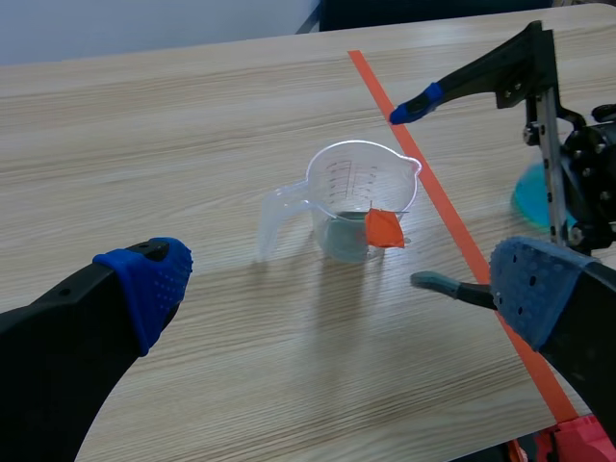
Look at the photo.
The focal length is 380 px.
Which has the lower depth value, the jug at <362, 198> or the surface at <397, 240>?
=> The surface at <397, 240>
